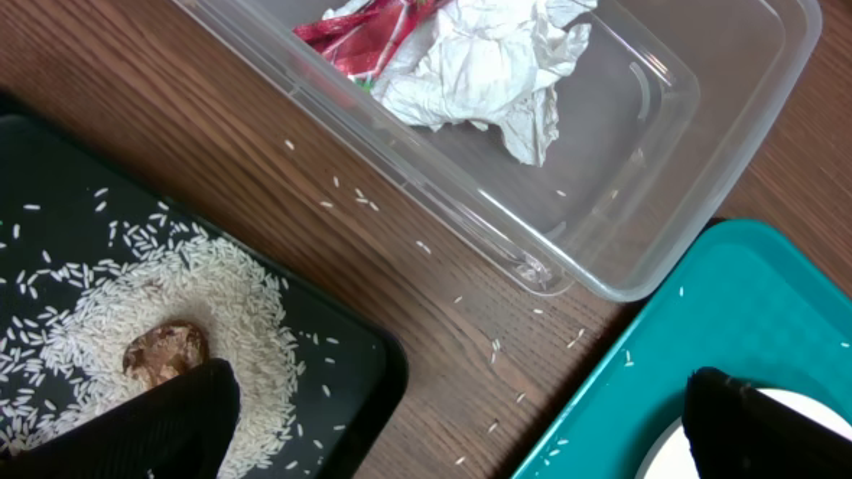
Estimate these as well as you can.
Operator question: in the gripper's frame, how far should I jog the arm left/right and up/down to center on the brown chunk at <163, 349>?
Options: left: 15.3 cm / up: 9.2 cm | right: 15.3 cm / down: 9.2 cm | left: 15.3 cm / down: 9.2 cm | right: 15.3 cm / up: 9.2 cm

left: 15.3 cm / down: 9.2 cm

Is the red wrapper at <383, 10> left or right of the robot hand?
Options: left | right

left

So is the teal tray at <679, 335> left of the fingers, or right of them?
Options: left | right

right

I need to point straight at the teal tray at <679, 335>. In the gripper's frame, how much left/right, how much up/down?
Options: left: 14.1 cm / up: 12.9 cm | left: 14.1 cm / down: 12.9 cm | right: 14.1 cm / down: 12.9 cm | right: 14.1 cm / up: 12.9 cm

right: 14.1 cm / down: 12.9 cm

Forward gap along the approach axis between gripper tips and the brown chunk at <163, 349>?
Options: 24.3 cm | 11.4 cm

11.4 cm

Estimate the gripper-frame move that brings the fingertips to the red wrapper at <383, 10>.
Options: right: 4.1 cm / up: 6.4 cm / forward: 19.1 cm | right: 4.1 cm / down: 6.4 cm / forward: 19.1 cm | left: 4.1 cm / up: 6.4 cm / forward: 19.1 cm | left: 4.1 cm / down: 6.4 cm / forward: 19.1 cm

left: 4.1 cm / up: 6.4 cm / forward: 19.1 cm

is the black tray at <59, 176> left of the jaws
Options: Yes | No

Yes

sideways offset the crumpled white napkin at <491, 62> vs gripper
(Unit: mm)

right: 16 mm

